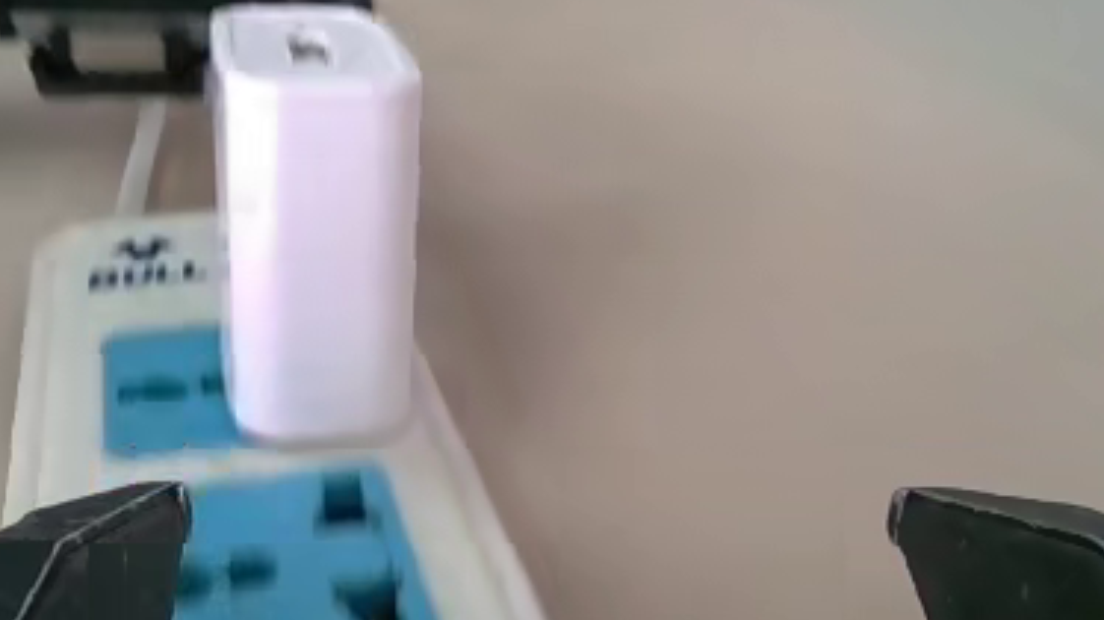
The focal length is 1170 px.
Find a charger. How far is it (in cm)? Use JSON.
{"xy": [314, 225], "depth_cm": 14.9}
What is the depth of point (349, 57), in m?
0.152
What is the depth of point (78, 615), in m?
0.075
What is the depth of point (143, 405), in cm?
17.1
